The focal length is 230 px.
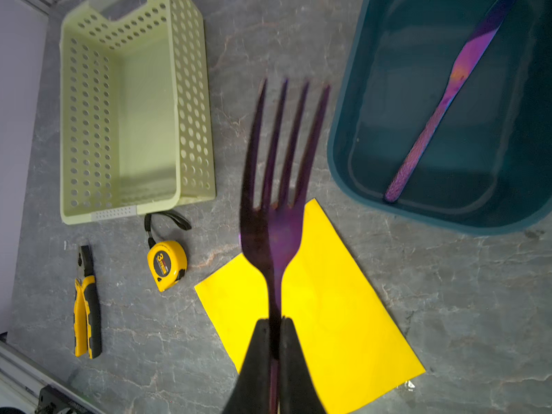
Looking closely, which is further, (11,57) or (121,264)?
(11,57)

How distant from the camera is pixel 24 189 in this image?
1.687 ft

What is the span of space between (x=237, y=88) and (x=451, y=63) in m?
0.249

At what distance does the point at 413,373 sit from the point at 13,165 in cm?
79.5

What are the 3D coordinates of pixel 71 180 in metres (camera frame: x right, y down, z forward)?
(-0.296, -0.036, 0.331)

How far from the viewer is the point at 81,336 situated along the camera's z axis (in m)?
0.397

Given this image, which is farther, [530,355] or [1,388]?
[1,388]

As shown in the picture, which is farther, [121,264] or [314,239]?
[121,264]

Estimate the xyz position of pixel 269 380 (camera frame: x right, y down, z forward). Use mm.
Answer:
(-2, 46, 67)

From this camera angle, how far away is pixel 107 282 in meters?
0.402

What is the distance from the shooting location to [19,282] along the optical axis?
0.496m

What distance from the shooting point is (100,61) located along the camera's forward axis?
1.260 feet

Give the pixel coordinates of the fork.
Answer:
(278, 222)

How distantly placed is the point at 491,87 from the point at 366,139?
0.117 meters

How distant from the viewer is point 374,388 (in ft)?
0.828

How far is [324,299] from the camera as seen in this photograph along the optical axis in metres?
0.272

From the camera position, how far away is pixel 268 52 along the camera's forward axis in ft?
1.013

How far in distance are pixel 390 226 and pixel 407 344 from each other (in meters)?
0.114
